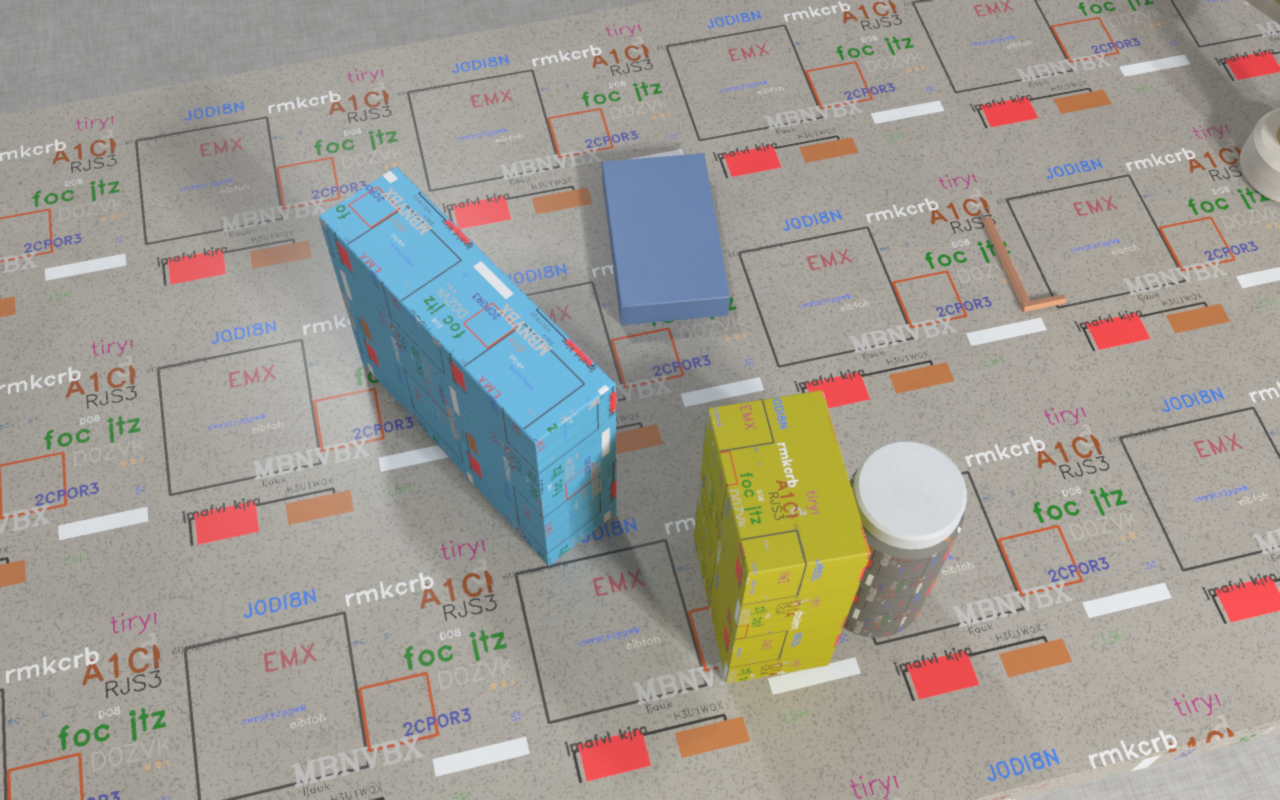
The z-distance from the camera to the surface at (644, 182) is 1.020 metres.
The hex key seen at (1014, 275) lies at roughly 1.005 metres from the camera.
The distance from the camera to the jar seen at (903, 532) is 0.751 metres.
In camera coordinates, the box seen at (476, 364) has a depth of 0.777 metres.
Measured from the camera, the surface at (284, 771) is 0.830 metres away.
